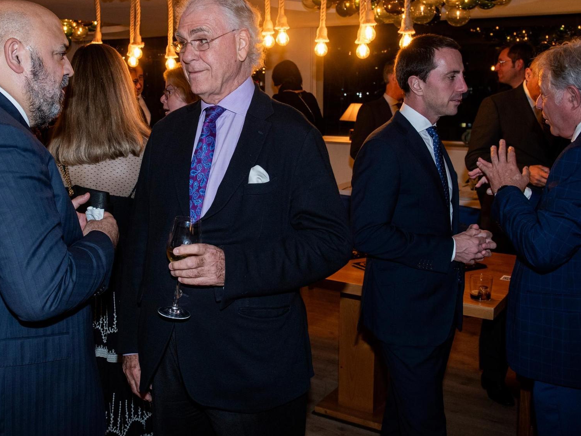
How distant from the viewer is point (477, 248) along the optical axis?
7.39 ft

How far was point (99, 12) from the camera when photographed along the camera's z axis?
507 centimetres

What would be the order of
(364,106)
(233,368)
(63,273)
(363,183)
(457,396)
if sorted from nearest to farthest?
(63,273) < (233,368) < (363,183) < (457,396) < (364,106)

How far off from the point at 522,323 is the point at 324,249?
2.82 ft

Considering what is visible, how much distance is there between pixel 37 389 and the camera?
1407mm

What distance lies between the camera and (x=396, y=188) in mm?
2241

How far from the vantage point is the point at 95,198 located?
188 cm

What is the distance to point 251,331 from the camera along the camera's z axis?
1.66 meters

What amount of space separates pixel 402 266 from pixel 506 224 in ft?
1.31

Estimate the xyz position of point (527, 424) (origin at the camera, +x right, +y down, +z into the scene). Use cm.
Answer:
(102, 90, 271)

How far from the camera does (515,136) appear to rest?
435 centimetres

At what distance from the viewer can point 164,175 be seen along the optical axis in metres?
1.82

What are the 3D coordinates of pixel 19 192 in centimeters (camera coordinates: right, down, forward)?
(-58, -5, 126)

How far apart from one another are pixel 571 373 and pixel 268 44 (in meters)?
3.06

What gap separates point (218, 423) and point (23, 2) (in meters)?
1.23

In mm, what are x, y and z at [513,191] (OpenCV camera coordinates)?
(783, -94, 2186)

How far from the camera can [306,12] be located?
7.75 m

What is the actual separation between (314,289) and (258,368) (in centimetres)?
440

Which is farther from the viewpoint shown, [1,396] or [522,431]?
[522,431]

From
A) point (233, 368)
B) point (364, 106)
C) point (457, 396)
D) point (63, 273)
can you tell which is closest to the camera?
point (63, 273)

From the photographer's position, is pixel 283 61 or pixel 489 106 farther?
pixel 283 61

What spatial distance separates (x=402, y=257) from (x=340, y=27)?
26.3 ft
